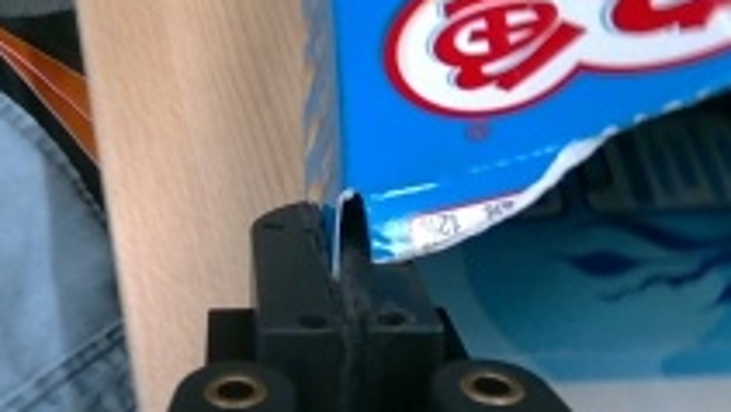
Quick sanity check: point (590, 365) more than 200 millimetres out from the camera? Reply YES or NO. NO
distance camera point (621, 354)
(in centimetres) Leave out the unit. 14.5
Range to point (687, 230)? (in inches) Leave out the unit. 6.2
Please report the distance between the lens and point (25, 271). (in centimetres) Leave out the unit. 20.9
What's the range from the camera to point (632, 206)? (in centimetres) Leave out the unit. 16.0
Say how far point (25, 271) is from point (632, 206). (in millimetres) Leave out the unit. 161
